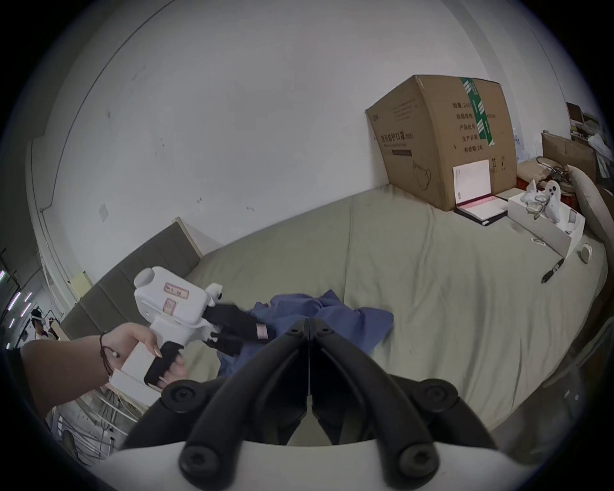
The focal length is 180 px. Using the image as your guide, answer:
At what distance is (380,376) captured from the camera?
53 millimetres

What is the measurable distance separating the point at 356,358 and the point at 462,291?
361mm

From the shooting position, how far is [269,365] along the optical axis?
0.205 feet

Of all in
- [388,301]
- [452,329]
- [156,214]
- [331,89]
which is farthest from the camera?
[156,214]

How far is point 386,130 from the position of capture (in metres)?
0.757

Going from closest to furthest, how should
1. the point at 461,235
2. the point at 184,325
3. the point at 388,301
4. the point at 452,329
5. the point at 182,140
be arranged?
the point at 184,325
the point at 452,329
the point at 388,301
the point at 461,235
the point at 182,140

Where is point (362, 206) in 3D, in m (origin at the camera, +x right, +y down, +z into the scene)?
(0.278, -0.198, 0.872)

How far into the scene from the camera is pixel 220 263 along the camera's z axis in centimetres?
96.8

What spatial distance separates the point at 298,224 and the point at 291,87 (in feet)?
2.815

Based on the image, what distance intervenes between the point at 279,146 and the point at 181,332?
108.5cm

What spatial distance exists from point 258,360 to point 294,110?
1.194 m

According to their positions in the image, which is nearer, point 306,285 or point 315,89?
point 306,285

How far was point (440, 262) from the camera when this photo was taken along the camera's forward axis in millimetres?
363

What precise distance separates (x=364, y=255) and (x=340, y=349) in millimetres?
469

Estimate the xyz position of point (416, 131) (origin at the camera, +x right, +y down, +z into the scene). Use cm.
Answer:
(41.4, -43.4, 51.6)

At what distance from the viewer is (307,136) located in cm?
96.7

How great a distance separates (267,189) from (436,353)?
115.5 centimetres

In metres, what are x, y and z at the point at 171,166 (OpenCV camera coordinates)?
(-1.000, -0.586, 1.019)

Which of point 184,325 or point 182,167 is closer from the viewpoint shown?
point 184,325

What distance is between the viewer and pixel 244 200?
1.152 m

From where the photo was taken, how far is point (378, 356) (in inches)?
10.07

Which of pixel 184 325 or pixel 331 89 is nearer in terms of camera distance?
pixel 184 325

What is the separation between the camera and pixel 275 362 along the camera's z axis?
65 millimetres
